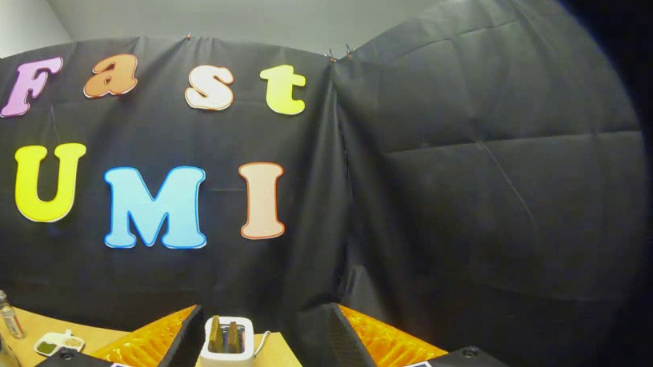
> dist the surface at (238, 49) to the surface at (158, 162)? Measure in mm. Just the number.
697
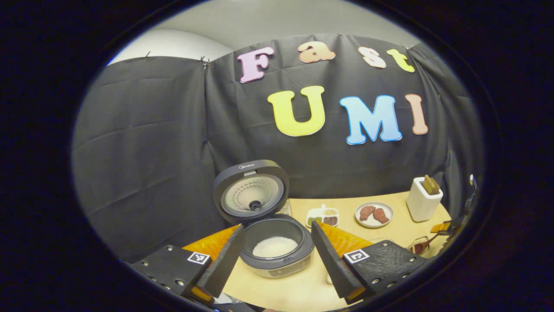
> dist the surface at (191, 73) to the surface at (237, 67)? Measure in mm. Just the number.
465
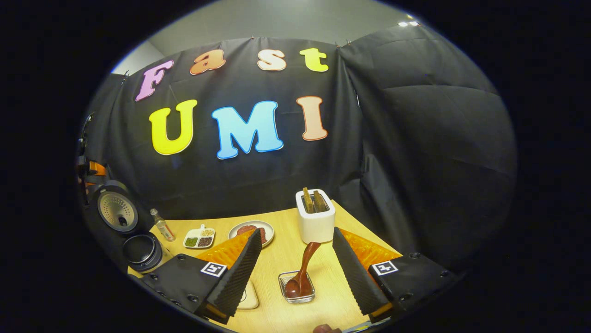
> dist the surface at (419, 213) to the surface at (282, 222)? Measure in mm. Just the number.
750
